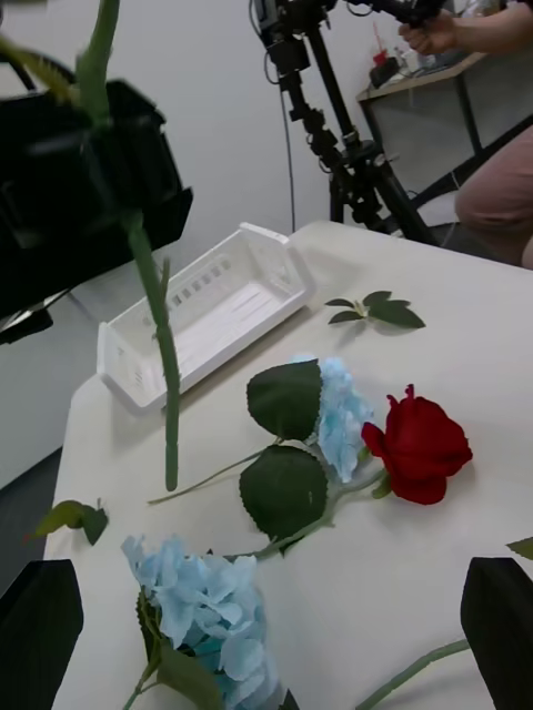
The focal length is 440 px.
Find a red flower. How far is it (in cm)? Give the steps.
Pixel: (420, 446)
Opposite edges: (386, 482), (443, 412)
Apparent size = √((443 - 386)² + (482 - 412)²) = 90 px
Actual size ≈ 7.7 cm
Depth = focal length · actual size / apparent size = 440 · 7.7 / 90 = 37.6 cm
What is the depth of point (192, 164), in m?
2.25
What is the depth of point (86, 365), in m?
2.44
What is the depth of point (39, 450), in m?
2.56
